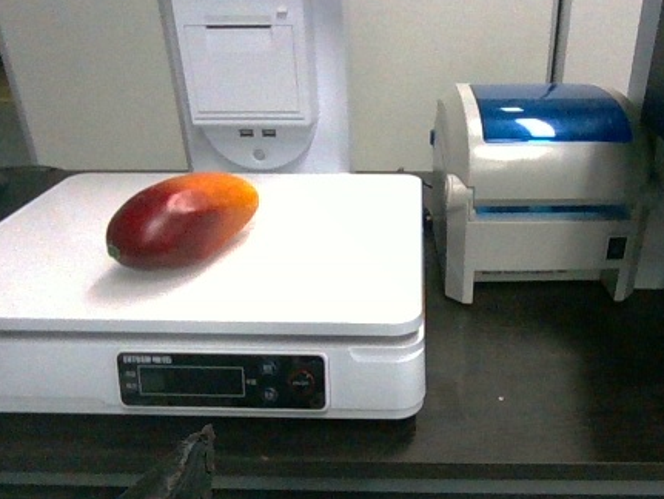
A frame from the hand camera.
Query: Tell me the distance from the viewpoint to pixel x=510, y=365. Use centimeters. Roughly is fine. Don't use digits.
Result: forty-eight centimetres
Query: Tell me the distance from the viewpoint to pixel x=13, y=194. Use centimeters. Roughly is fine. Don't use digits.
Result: eighty-nine centimetres
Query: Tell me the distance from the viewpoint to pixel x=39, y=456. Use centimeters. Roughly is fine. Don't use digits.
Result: forty-one centimetres
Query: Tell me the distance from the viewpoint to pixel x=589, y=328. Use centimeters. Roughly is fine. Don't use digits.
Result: fifty-two centimetres
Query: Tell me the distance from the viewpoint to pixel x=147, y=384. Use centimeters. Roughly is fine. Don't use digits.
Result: forty centimetres
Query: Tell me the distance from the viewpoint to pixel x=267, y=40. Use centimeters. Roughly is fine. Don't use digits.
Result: sixty-two centimetres
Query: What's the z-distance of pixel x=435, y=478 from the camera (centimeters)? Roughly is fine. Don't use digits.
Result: thirty-nine centimetres
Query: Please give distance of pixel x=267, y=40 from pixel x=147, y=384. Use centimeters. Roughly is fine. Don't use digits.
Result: thirty-seven centimetres
